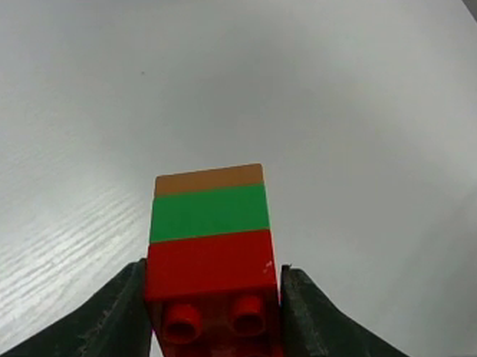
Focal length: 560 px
The physical length of the green brick comes to roughly 3.0 centimeters.
